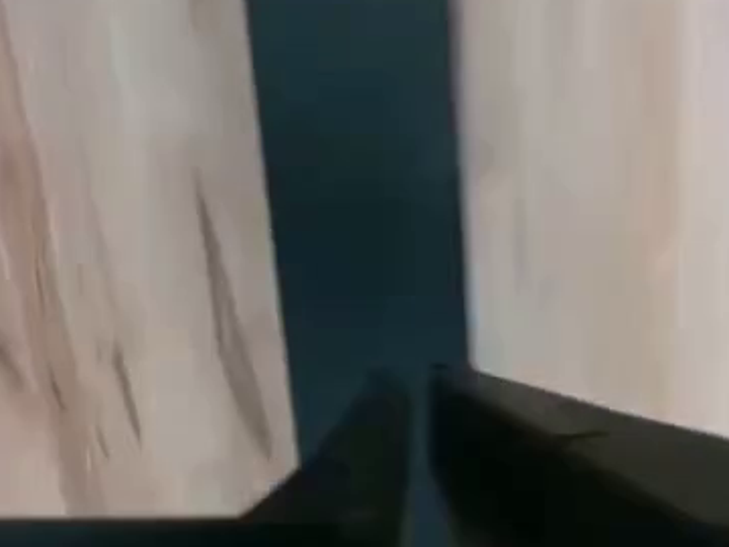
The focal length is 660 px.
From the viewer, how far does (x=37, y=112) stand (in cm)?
20.4

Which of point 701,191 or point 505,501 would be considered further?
point 701,191

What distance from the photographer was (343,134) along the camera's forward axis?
0.197 meters

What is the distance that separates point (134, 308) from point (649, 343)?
18.0 cm

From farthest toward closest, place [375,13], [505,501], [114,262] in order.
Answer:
[114,262] > [375,13] > [505,501]

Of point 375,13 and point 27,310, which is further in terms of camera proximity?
point 27,310

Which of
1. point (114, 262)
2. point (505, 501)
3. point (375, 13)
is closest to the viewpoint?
point (505, 501)

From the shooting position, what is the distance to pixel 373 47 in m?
0.191

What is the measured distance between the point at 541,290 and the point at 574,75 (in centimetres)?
7.2

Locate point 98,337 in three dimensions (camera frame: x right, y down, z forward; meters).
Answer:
(-0.091, 0.022, 0.222)

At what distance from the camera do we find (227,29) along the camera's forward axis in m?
0.202

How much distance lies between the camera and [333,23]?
0.188m

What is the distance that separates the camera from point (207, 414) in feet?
0.758

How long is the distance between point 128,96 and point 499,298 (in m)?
0.139

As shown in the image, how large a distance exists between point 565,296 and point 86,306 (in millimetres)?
164

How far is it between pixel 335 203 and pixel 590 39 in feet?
0.319

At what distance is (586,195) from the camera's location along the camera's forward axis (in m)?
0.222

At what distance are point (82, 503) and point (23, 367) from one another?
55 millimetres

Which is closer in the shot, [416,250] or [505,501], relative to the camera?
[505,501]

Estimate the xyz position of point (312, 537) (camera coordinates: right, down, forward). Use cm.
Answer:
(-0.3, 1.4, 3.5)

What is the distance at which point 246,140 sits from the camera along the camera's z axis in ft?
0.689

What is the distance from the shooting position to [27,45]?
0.653 ft

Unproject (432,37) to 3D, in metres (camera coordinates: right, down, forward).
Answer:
(0.020, -0.069, 0.193)
